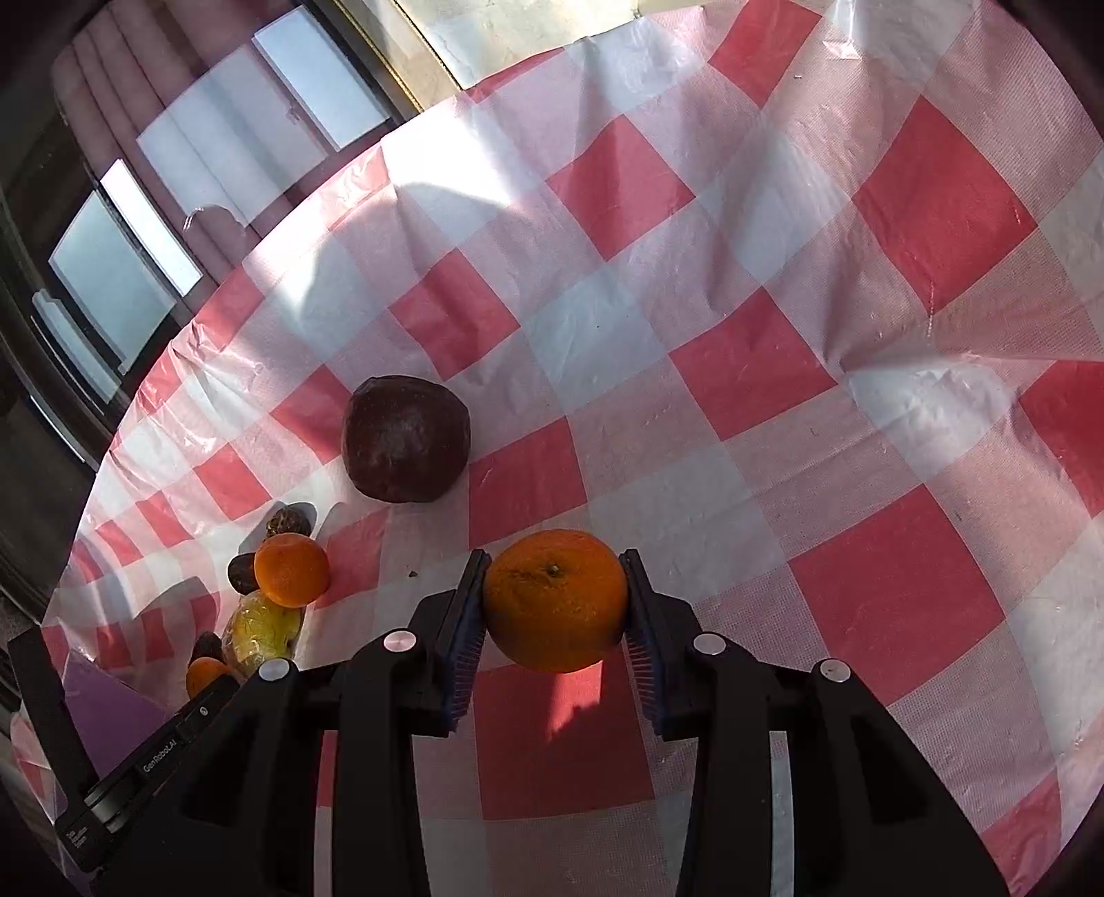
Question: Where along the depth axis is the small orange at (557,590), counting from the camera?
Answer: 4 inches

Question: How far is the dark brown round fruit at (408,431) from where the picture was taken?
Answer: 7 inches

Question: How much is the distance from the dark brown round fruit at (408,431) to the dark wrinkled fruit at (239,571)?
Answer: 7 inches

